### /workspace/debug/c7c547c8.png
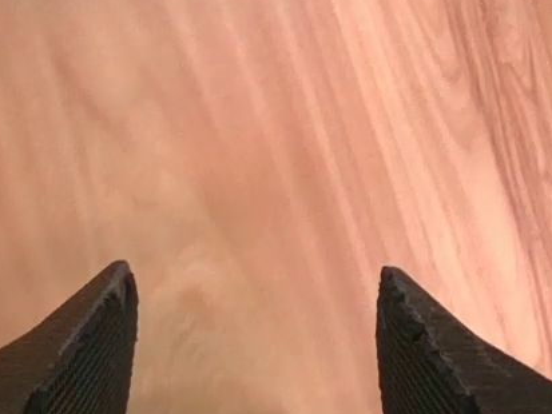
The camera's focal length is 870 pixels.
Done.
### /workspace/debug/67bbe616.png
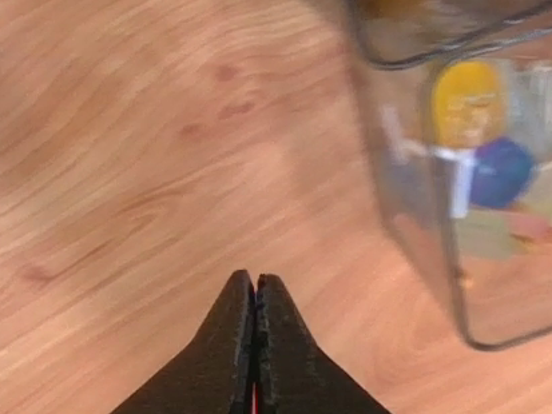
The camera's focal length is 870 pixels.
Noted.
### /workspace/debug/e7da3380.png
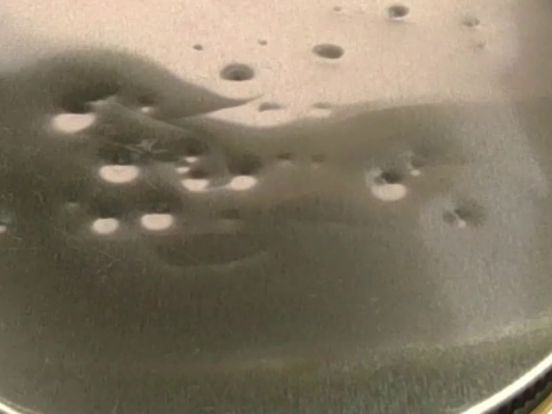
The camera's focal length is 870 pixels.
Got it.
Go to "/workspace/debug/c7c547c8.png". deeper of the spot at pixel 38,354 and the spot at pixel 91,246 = spot at pixel 91,246
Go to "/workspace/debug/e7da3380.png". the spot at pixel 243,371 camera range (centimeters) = 7.3
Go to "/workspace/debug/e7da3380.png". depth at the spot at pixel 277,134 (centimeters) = 8.8
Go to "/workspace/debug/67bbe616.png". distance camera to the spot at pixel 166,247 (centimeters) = 25.2
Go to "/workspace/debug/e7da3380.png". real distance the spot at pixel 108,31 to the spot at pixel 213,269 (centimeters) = 3.4
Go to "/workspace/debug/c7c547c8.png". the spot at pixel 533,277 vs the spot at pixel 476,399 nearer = spot at pixel 476,399
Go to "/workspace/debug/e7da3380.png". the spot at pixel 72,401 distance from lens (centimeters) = 7.2
